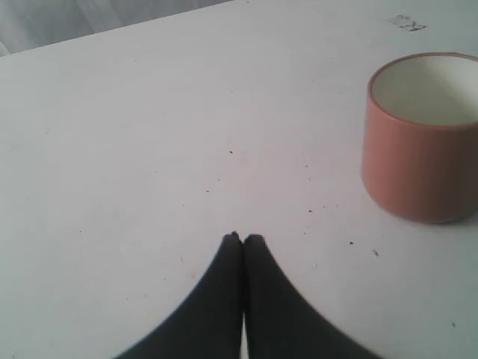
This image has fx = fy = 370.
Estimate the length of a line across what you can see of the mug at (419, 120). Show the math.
True size ≈ 11.3 cm
Opposite edges: (419, 54), (419, 222)
Size in the image = 222 - 54 = 168 px
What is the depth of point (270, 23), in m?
0.568
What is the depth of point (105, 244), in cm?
29.5
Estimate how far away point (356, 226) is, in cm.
26.0
